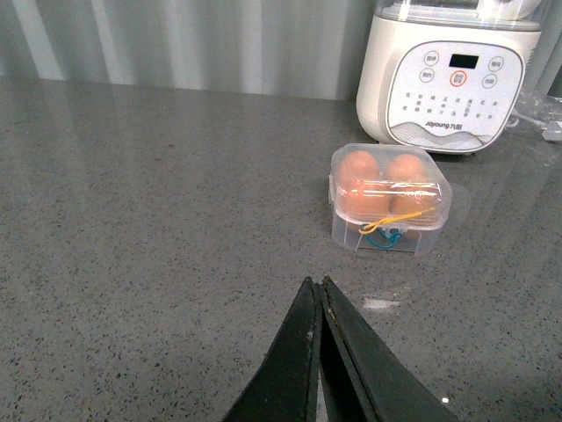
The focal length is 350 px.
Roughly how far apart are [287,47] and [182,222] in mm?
492

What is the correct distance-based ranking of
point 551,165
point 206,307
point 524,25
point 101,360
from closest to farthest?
point 101,360 → point 206,307 → point 524,25 → point 551,165

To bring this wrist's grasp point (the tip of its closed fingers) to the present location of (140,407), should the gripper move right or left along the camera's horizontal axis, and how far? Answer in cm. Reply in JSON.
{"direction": "left", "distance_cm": 8.7}

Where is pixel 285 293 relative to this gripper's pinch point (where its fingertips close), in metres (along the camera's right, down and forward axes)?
(-0.005, 0.038, 0.169)

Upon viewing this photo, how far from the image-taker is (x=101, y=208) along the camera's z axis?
0.35 metres

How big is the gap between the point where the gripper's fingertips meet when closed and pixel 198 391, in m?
0.14

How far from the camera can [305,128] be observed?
57.5cm

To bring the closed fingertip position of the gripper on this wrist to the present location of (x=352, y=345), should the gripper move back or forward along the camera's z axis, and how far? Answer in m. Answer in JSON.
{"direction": "back", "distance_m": 0.031}

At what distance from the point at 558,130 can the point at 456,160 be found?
239mm

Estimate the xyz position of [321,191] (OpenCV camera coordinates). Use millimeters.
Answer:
(47, -29, 403)

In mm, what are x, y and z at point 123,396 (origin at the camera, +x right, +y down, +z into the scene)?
(-90, 103, 199)

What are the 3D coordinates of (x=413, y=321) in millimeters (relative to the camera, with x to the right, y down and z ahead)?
(97, 76, 255)

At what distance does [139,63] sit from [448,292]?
721mm

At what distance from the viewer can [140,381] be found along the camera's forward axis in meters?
0.21

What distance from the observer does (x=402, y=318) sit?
0.26 meters

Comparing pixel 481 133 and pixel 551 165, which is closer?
pixel 481 133

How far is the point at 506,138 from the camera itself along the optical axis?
59.3cm

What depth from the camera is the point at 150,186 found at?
1.296ft

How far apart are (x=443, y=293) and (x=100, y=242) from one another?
29.4 cm

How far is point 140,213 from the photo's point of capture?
13.81 inches

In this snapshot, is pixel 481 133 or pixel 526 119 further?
pixel 526 119

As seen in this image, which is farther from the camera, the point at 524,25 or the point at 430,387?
the point at 524,25

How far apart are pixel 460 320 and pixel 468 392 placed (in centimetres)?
5.8

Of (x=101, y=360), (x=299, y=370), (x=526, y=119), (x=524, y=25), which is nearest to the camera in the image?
(x=299, y=370)

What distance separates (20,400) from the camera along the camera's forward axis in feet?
0.64

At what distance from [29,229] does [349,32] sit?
1.999 ft

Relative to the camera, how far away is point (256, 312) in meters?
0.25
